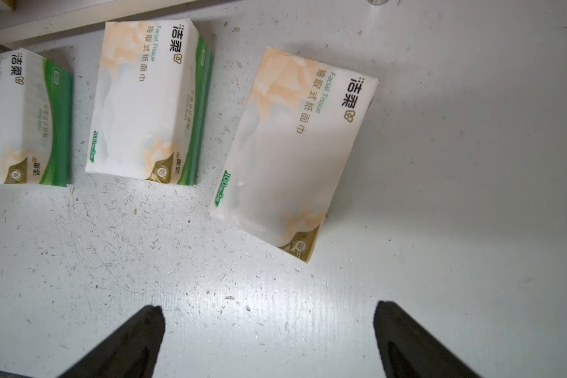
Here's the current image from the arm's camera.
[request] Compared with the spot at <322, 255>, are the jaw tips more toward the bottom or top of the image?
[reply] bottom
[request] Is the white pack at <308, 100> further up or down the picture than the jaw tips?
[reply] up
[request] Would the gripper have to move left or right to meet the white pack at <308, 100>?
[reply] right
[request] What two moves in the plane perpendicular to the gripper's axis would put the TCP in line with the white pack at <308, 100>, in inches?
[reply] right by 1.3, then up by 2.8
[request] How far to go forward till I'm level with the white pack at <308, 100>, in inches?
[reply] 4.5
